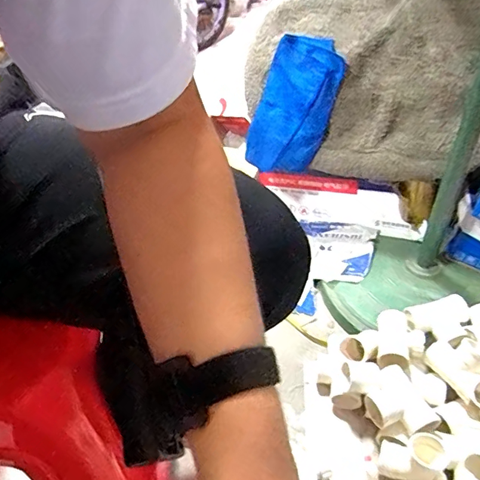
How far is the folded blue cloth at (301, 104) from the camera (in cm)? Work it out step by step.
Edge pixels: (318, 37), (272, 172)
True size ≈ 32.9 cm
Apparent size = √((318 - 272)² + (172 - 37)²) = 143 px
Focal length ≈ 450 px
Depth = focal length · true size / apparent size = 450 · 32.9 / 143 = 103.5 cm
